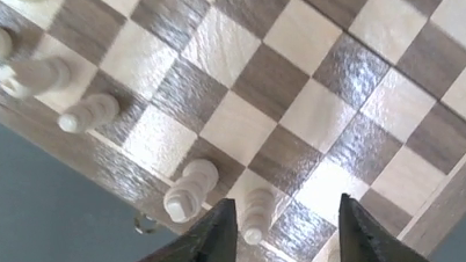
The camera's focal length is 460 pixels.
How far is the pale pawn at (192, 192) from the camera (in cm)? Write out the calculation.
Real size ≈ 1.5 cm
Edge pixels: (178, 181), (204, 201)
Apparent size = √((204 - 178)² + (201 - 181)²) = 33 px
Depth = focal length · real size / apparent size = 460 · 1.5 / 33 = 20.9 cm
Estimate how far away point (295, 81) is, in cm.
23.5
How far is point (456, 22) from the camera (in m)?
0.230
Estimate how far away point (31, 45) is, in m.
0.228
